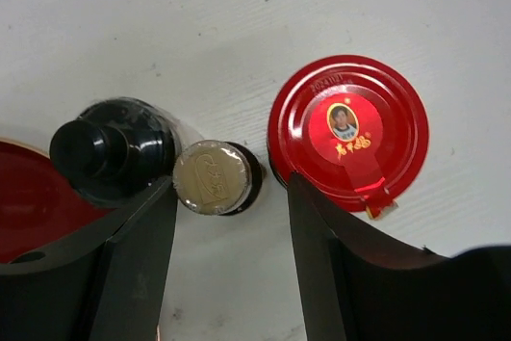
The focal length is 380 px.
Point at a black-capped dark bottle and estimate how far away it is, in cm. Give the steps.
Pixel: (121, 144)
Opposite edges: (69, 179), (165, 117)
Apparent span = √((165 − 69)² + (179 − 117)²) = 114 px
Physical span ≈ 5.5 cm
Distance from the camera = focal length × physical span / apparent span = 380 × 5.5 / 114 = 18.3 cm
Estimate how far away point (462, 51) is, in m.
0.293
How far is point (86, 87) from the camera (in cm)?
30.7
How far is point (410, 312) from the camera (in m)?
0.047
